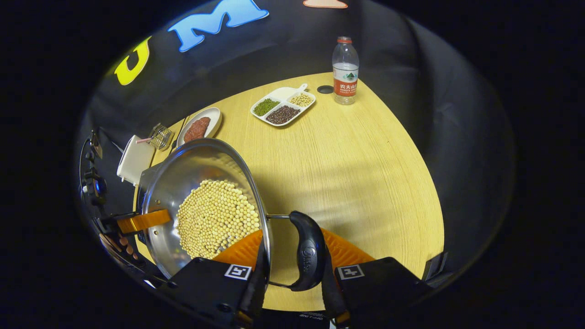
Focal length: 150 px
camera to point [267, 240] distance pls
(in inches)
3.9 inches.
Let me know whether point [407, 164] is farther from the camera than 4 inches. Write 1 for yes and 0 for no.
1
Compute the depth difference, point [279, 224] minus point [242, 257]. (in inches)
6.2 inches.
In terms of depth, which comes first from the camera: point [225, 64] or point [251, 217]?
Point [251, 217].
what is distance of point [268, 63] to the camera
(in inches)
16.2 inches.
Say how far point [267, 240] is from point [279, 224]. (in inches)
5.9 inches.
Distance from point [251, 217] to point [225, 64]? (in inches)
23.3 inches.
